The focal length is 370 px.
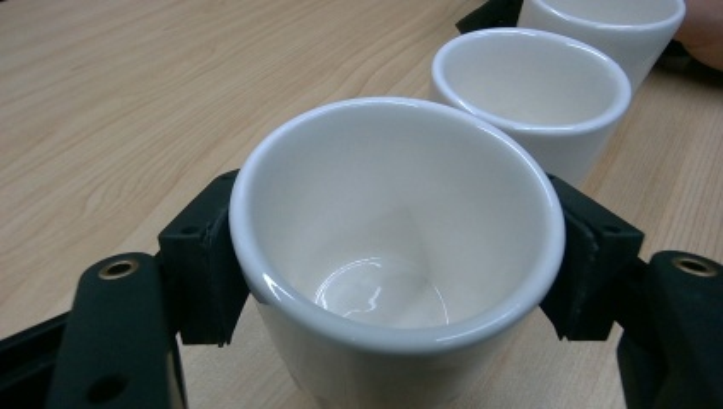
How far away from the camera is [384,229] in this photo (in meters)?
0.108

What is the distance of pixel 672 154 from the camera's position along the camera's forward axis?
0.197 meters

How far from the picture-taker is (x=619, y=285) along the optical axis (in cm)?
7.2

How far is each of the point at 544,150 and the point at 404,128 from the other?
4.9 centimetres

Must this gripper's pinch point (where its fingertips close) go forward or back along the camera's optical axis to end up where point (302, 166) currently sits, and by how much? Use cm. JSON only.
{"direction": "back", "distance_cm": 2.3}

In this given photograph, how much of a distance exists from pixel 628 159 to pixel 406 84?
13.4 centimetres

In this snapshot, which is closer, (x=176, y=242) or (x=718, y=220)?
(x=176, y=242)

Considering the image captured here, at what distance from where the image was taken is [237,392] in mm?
128

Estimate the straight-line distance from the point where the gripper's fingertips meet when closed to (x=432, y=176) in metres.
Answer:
0.020

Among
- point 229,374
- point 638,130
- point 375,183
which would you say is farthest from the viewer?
point 638,130

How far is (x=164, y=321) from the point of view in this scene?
58 mm

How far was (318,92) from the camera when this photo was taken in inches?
9.44

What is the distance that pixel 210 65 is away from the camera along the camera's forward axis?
26.5 centimetres

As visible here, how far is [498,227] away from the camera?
0.084 m

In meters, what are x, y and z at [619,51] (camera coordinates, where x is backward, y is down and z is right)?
(-0.149, -0.062, 0.105)

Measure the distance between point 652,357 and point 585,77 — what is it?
105mm

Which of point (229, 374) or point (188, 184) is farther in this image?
point (188, 184)

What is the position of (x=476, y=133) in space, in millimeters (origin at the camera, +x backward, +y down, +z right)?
(-82, -16, 25)

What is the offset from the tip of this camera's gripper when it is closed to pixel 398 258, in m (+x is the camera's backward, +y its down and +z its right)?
(-0.010, 0.022, 0.007)

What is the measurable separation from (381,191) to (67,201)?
0.179 m

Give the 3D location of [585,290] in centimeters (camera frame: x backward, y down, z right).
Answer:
(-7.3, 1.7, 4.4)

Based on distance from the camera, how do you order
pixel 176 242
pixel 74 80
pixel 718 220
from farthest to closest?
pixel 74 80 → pixel 718 220 → pixel 176 242

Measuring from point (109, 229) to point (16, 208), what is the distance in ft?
0.183

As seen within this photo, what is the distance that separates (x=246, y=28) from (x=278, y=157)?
0.271 metres

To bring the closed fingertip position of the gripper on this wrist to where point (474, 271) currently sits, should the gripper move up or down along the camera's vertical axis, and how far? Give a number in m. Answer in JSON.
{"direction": "down", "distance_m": 0.022}

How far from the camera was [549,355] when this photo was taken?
0.437 ft

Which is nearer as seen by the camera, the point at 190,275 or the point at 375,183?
the point at 190,275
